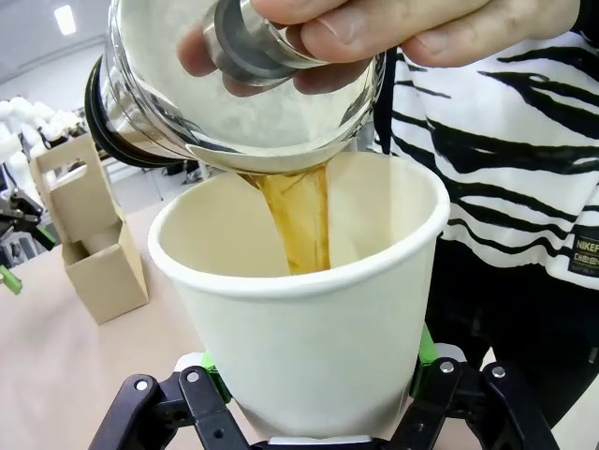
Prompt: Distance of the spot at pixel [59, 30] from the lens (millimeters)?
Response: 3273 mm.

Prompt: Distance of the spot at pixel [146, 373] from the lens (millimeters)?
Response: 298 mm.

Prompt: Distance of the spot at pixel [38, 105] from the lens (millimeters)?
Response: 1850 mm.

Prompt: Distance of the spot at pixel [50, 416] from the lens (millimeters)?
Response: 246 mm.

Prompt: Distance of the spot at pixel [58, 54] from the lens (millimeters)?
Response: 4314 mm.

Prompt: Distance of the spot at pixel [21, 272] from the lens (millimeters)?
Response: 580 mm.

